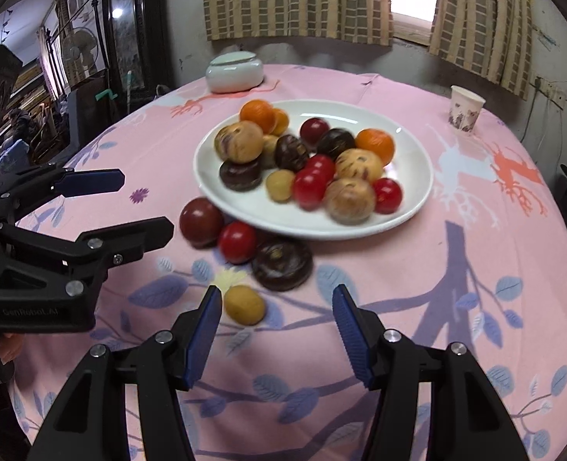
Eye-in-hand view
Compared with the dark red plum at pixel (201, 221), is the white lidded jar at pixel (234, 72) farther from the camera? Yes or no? Yes.
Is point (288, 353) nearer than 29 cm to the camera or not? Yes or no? Yes.
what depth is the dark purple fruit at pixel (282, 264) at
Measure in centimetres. About 16.1 cm from the camera.
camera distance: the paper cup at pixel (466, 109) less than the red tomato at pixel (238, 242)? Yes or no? No.
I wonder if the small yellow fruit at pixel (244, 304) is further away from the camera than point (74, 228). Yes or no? No.
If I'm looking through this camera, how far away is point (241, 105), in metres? It's 0.395 m away.
